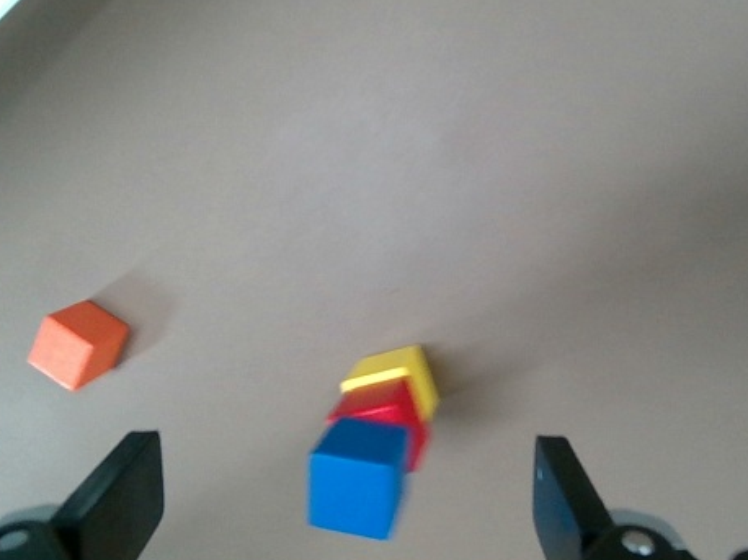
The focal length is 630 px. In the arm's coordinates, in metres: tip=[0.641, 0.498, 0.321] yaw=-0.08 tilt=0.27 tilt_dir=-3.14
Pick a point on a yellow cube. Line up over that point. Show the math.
Yellow cube: pixel (405, 361)
Spot straight below the gripper: (492, 244)
Offset right in the image ≈ -0.059 m
Offset up in the image ≈ -0.085 m
Image right, in the arm's axes = (cos(yaw), sin(yaw)) = (cos(-0.08), sin(-0.08)) = (0.997, -0.080)
Image up, in the arm's axes = (-sin(yaw), cos(yaw)) = (0.080, 0.997)
Move = offset right * image right + offset up * image up = -0.059 * (0.997, -0.080) + (-0.085) * (0.080, 0.997) = (-0.066, -0.080) m
Goal = tip + move = (0.641, 0.498) + (-0.066, -0.080) = (0.575, 0.418) m
Distance to move = sqrt((-0.066)^2 + (-0.080)^2) = 0.104 m
Lined up before moving (within 0.02 m)? 0.104 >= 0.02, so no
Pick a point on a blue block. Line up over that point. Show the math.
Blue block: pixel (358, 462)
Spot straight below the gripper: (492, 244)
Offset right in the image ≈ -0.061 m
Offset up in the image ≈ -0.106 m
Image right, in the arm's axes = (cos(yaw), sin(yaw)) = (cos(-0.08), sin(-0.08)) = (0.997, -0.080)
Image up, in the arm's axes = (-sin(yaw), cos(yaw)) = (0.080, 0.997)
Move = offset right * image right + offset up * image up = -0.061 * (0.997, -0.080) + (-0.106) * (0.080, 0.997) = (-0.069, -0.101) m
Goal = tip + move = (0.641, 0.498) + (-0.069, -0.101) = (0.572, 0.397) m
Distance to move = sqrt((-0.069)^2 + (-0.101)^2) = 0.122 m
Lined up before moving (within 0.02 m)? 0.122 >= 0.02, so no
